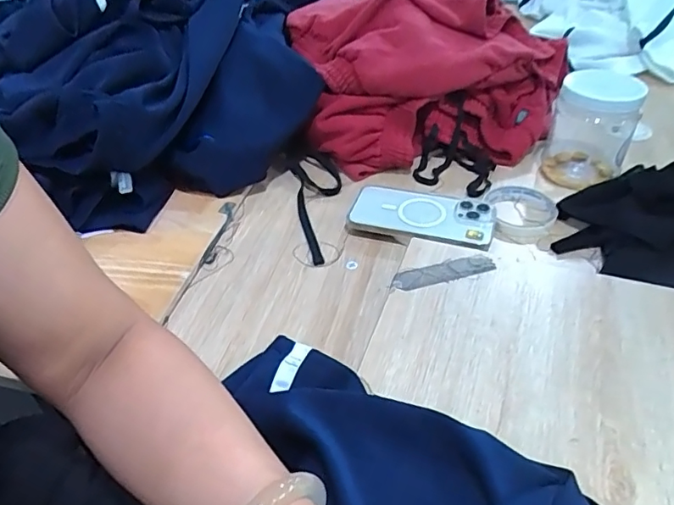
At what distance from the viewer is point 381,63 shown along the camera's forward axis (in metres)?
0.670

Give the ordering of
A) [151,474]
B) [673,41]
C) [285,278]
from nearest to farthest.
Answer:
[151,474] → [285,278] → [673,41]

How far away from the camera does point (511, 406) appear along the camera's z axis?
0.383m

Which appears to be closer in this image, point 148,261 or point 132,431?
point 132,431

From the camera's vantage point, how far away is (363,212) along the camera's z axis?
1.959 feet

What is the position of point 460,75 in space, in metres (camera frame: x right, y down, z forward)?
(0.154, -0.220, 0.644)

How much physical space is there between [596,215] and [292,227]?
0.350 meters

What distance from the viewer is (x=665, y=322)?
43.0cm

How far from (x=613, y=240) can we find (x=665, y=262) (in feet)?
0.181

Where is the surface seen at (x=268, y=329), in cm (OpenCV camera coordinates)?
(-6.6, 7.4, 50.1)

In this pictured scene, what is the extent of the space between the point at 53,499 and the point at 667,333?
0.480 metres

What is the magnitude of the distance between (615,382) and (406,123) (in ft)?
1.375

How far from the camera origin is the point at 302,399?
0.378m

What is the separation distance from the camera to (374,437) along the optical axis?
0.347 metres

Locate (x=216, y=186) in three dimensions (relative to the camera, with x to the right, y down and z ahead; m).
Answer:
(-0.154, -0.084, 0.662)

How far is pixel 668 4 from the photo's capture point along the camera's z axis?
90.4cm

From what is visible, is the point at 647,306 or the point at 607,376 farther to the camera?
the point at 647,306

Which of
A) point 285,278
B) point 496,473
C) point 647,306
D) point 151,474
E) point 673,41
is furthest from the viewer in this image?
point 673,41

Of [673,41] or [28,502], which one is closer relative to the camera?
[28,502]

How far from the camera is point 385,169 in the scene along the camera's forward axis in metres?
0.687

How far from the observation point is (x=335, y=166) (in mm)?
703

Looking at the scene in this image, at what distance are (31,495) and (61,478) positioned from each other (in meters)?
0.023

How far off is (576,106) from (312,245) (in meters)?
0.347
